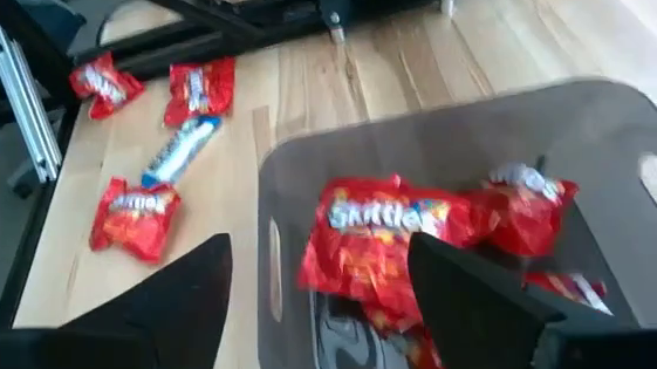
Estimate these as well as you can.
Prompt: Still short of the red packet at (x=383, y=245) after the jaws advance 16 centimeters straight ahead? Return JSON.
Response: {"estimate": false}

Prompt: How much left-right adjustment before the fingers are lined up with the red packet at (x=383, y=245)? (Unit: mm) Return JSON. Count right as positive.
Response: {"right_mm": 39}

